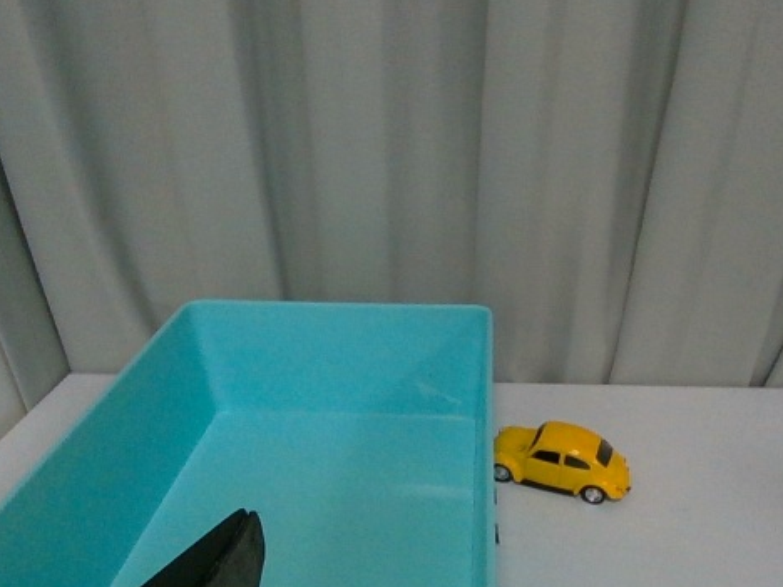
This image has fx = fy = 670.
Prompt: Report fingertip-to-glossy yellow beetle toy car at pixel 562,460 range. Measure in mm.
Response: 378

